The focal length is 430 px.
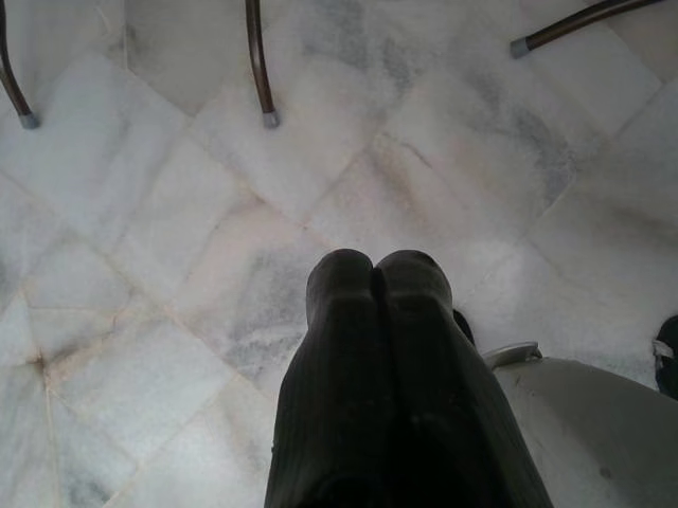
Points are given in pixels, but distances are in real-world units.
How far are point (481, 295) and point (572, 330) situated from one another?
0.13 m

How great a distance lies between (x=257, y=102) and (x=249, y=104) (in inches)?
0.56

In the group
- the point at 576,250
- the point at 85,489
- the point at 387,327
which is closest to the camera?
the point at 387,327

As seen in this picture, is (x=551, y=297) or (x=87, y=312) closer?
(x=551, y=297)

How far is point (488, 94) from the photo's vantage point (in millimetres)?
629

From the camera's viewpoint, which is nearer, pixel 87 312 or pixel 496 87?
pixel 496 87

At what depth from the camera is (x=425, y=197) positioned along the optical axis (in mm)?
628

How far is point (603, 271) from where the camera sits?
0.59 meters

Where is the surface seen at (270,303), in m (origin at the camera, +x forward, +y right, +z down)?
(0.652, -0.105, 0.073)

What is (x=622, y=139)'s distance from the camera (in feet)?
1.96

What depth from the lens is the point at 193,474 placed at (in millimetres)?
656

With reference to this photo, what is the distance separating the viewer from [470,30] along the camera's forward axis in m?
0.64

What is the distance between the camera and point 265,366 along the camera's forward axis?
2.125 feet

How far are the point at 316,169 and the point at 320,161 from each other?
1.4cm

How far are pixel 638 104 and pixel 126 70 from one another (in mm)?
794

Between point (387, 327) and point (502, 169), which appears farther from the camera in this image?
point (502, 169)

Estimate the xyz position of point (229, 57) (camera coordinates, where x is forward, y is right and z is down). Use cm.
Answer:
(69.7, -17.9, -31.8)

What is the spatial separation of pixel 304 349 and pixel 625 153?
0.68 m

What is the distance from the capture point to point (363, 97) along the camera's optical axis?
65.6 cm

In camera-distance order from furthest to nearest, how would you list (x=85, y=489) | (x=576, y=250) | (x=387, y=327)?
(x=85, y=489) → (x=576, y=250) → (x=387, y=327)

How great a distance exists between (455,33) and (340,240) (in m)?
0.36

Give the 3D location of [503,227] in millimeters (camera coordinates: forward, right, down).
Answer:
(611, 231, -39)

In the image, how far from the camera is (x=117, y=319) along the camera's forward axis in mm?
693
